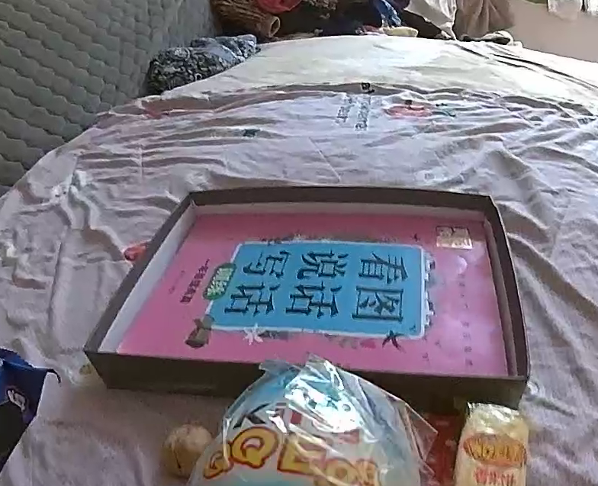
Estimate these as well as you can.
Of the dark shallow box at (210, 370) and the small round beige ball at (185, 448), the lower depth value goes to the small round beige ball.
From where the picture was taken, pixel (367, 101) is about 776 mm away.
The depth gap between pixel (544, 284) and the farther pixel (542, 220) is 71 mm.
